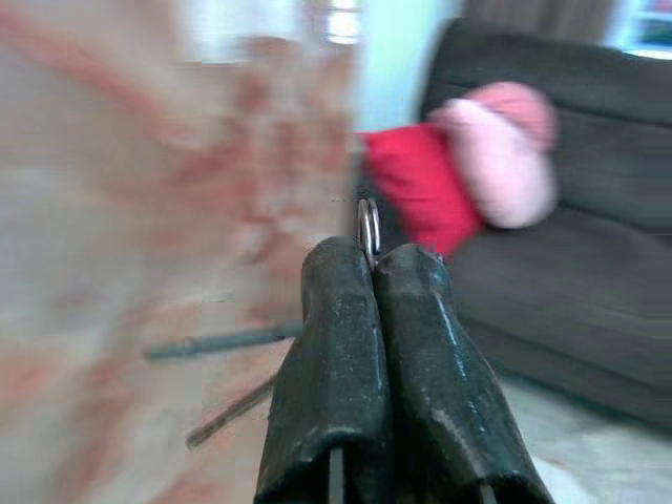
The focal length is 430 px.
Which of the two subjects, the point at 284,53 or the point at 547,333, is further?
the point at 547,333

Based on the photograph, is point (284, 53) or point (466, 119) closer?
point (284, 53)

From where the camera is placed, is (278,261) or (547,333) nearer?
(278,261)

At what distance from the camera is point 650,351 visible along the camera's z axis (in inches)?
33.86

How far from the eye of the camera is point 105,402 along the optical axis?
0.670 ft

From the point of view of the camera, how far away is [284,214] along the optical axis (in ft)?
1.044

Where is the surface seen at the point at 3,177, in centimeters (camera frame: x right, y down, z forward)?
(-11.0, -2.4, 14.0)

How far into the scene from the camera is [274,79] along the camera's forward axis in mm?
267

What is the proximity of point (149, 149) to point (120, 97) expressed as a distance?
1.01 inches

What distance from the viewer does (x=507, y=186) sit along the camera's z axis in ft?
2.999

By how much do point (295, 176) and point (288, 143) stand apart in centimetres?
2.9

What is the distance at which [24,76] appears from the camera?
13.8 centimetres

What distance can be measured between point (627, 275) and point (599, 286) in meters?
0.078

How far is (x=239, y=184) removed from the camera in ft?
0.853

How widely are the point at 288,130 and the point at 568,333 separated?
2.836 feet

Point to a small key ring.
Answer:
(368, 225)

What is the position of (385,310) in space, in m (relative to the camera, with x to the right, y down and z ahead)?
(0.008, 0.010, 0.071)

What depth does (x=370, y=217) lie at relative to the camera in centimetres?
11.6
